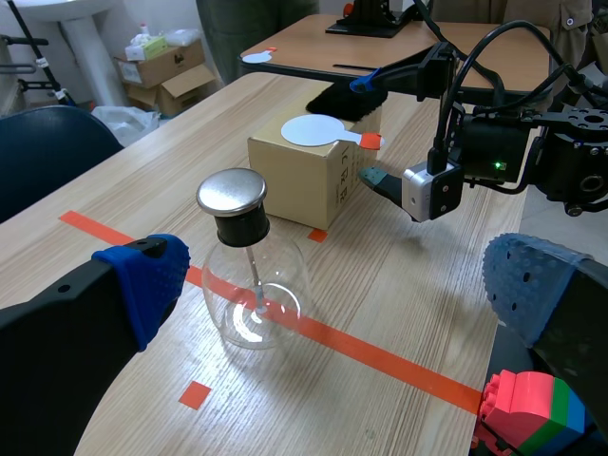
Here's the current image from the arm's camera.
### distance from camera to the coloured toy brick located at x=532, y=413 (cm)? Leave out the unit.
24.8

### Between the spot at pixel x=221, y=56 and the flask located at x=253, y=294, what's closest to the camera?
flask located at x=253, y=294

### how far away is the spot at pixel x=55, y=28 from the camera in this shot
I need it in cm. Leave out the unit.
204.7

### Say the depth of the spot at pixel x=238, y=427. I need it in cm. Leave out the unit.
28.9

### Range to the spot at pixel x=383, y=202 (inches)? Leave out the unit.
18.7

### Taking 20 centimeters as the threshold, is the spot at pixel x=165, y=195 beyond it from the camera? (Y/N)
Y

